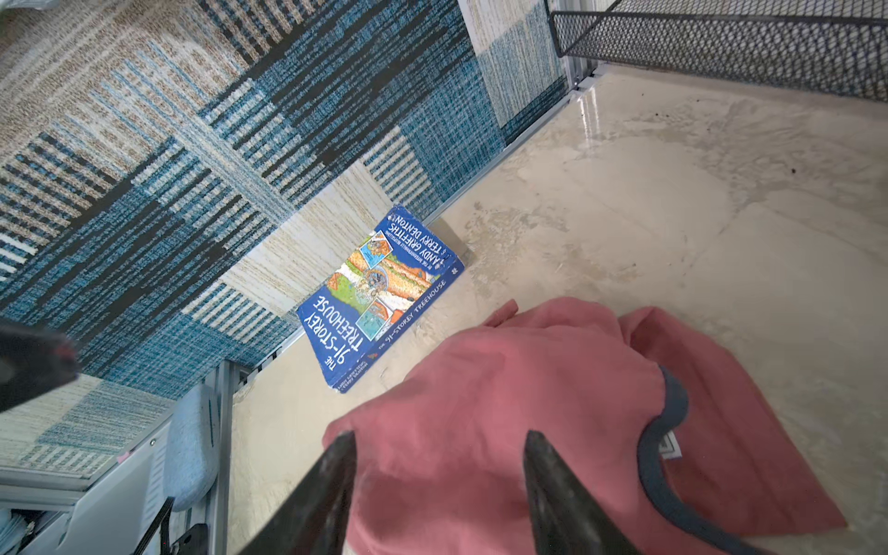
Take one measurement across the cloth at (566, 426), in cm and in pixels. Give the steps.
Physical span ≈ 27.0 cm
Edge pixels: (327, 426), (782, 426)
Apparent span = 782 - 327 = 455 px
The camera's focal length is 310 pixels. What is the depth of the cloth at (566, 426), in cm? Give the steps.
Distance = focal length × physical span / apparent span = 310 × 27.0 / 455 = 18.4 cm
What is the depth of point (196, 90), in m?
0.327
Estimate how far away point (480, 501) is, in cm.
15.6
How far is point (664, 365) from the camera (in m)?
0.220
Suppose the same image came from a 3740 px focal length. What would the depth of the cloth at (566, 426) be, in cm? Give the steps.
Distance = focal length × physical span / apparent span = 3740 × 27.0 / 455 = 221.9 cm
